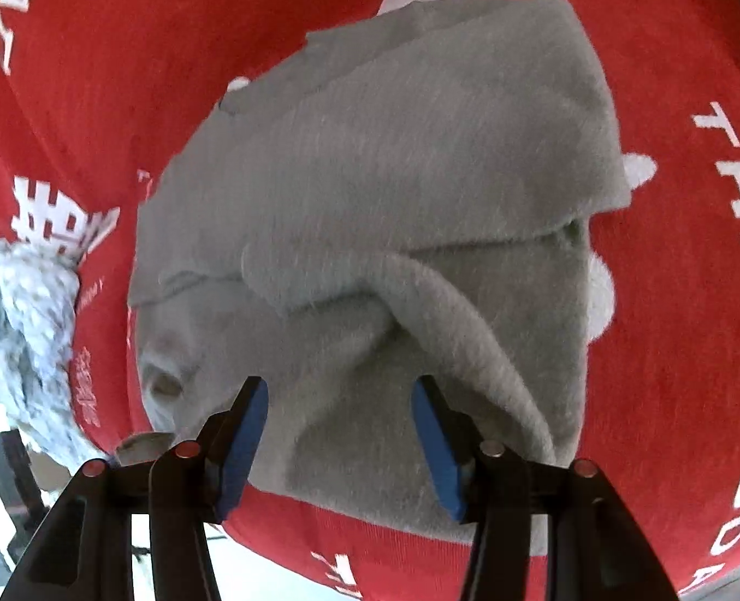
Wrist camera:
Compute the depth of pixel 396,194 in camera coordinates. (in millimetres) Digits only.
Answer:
151
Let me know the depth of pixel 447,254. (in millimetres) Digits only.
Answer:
139
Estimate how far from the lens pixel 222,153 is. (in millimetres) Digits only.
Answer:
260
